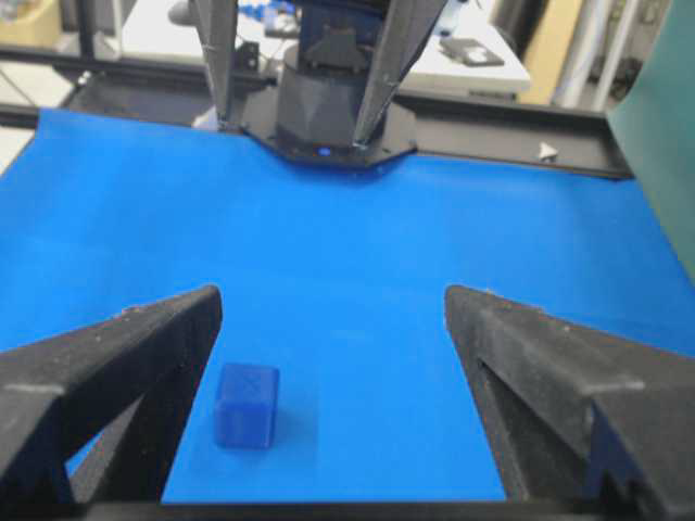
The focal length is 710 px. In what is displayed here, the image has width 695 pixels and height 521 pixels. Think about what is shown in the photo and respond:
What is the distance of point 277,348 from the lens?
1.755ft

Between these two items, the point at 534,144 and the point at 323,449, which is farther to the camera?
the point at 534,144

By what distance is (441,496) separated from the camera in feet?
1.504

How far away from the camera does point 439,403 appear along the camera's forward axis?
52.1 cm

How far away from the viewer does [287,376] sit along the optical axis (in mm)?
516

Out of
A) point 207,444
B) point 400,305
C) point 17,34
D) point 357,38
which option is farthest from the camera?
point 17,34

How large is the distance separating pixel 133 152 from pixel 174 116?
9.9 centimetres

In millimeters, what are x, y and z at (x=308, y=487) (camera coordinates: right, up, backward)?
(-22, -137, -446)

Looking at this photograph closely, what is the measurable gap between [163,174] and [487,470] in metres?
0.414

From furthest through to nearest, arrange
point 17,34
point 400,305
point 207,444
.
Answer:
point 17,34 > point 400,305 > point 207,444

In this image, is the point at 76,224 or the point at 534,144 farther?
the point at 534,144

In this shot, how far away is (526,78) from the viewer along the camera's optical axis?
1072 mm

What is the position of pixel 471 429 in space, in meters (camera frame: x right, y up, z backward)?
(0.092, -0.114, -0.506)

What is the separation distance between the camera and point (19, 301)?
20.66 inches

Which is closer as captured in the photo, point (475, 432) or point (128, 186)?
point (475, 432)

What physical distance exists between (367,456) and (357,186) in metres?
0.334

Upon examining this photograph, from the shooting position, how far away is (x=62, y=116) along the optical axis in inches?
29.09

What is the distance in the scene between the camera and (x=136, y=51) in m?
0.977

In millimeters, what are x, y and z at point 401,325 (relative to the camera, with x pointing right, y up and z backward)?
(48, -45, -581)

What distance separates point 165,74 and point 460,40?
511 mm

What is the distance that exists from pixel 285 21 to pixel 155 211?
0.585 meters

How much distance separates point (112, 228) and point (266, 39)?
54.2 centimetres

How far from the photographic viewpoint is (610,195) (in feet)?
2.515
